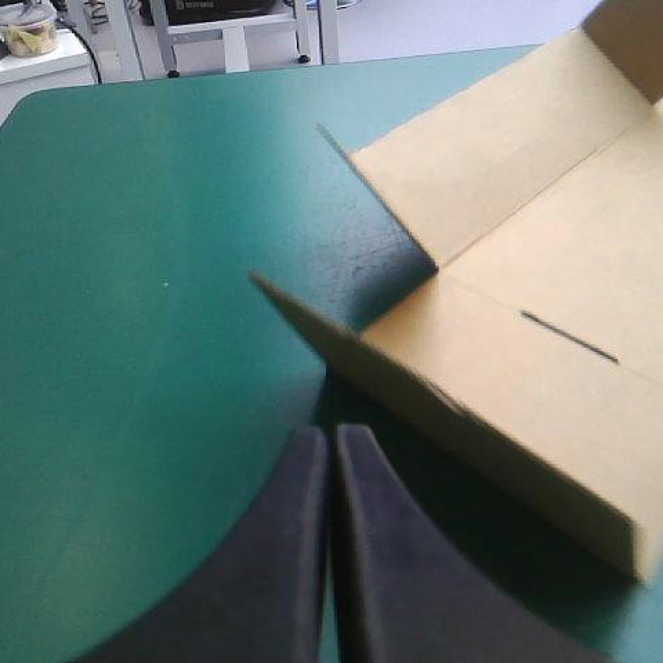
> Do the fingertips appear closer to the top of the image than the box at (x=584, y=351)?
no
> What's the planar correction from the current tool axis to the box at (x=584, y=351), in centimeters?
right by 13.7, down by 8.5
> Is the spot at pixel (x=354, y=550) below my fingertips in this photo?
yes
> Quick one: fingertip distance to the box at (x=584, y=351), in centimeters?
28.1
